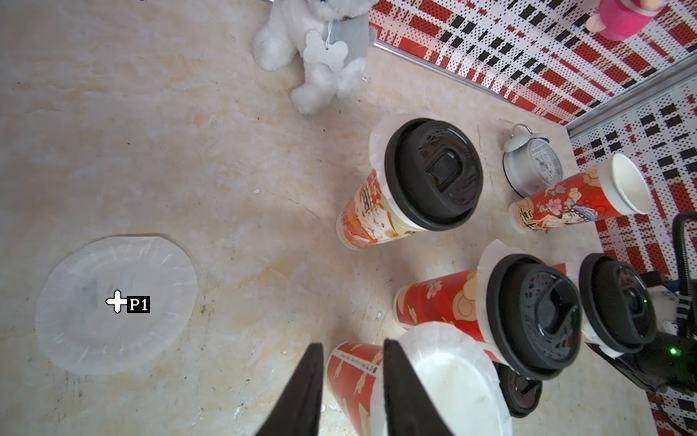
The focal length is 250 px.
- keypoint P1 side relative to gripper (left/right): left
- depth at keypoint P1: 9.2 inches
